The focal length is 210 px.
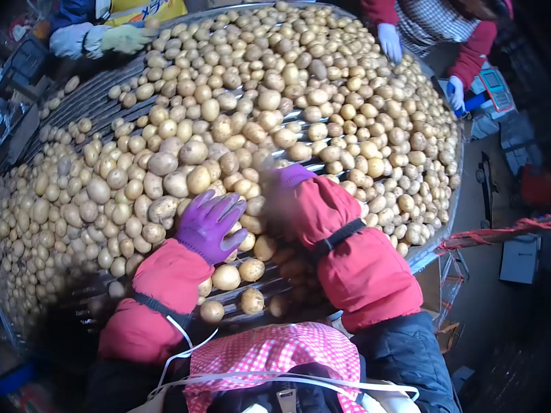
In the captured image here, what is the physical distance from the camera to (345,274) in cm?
26.3

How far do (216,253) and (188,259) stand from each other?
2.11 inches

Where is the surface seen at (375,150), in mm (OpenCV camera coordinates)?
(257, -145, 493)

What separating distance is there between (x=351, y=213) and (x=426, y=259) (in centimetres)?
39.1

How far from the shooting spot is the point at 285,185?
1.229 ft

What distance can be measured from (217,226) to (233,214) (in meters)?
0.04

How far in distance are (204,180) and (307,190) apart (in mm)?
182

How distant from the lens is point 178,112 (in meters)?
0.44

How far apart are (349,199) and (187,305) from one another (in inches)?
12.28

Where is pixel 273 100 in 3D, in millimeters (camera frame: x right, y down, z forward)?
(-2, -239, 435)

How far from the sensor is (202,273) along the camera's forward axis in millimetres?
340

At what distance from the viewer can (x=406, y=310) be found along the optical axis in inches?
8.37

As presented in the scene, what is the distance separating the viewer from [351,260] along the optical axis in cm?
26.1

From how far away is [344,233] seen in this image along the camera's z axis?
29.6cm

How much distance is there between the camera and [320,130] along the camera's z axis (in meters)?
0.49

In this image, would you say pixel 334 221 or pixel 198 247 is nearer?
pixel 334 221

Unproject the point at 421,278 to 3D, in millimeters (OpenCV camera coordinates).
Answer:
(413, 197, 466)

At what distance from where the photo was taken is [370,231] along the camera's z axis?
287 mm

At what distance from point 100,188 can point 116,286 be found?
230 mm
